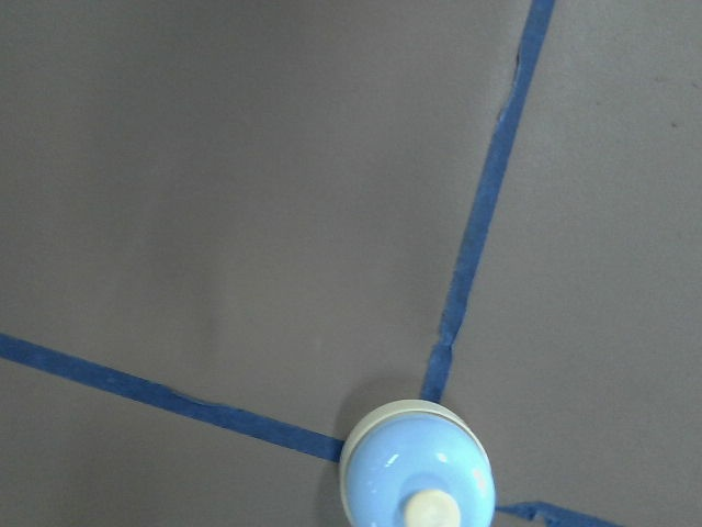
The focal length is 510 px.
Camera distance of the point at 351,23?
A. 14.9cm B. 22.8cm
B.
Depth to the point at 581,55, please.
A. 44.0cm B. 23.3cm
B.
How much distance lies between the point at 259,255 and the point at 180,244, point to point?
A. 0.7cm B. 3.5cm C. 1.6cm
B.
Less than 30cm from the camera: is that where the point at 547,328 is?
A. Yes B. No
A.
